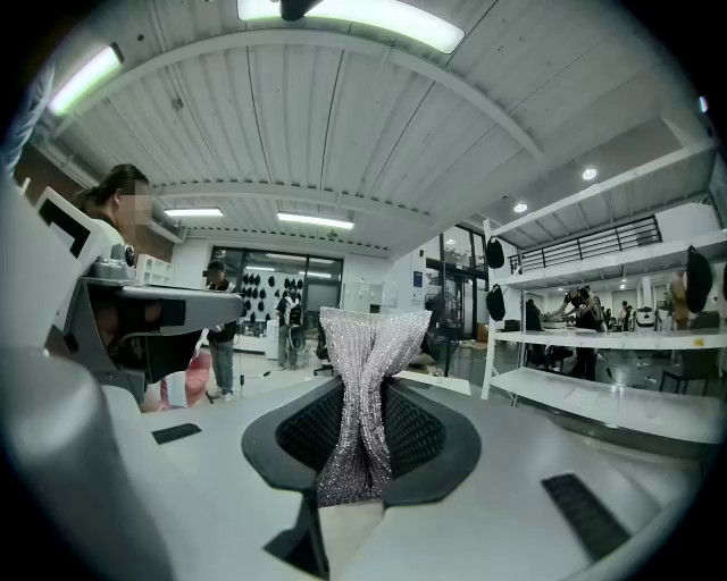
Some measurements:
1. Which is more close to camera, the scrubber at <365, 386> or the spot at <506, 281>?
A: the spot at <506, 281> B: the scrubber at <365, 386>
B
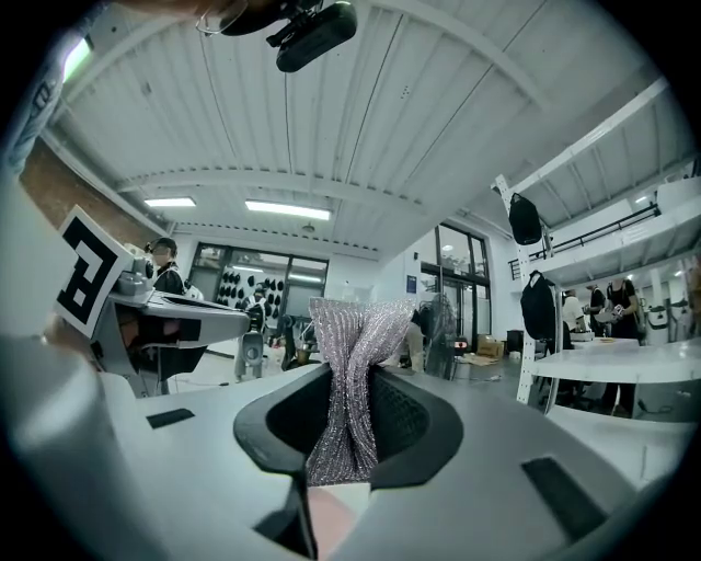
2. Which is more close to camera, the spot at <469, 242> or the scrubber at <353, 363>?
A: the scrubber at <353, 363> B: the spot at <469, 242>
A
